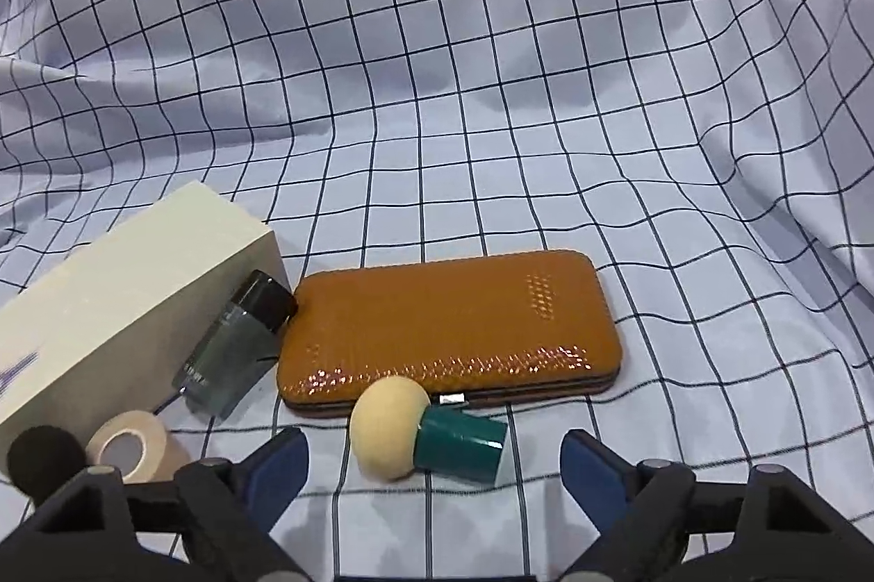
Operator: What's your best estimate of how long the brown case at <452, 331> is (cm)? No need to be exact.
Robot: around 15 cm
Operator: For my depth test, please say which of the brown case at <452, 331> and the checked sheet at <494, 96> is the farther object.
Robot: the checked sheet
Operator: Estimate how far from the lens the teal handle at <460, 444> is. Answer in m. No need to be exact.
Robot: around 0.18 m
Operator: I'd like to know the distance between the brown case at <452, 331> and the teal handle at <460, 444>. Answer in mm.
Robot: around 60 mm
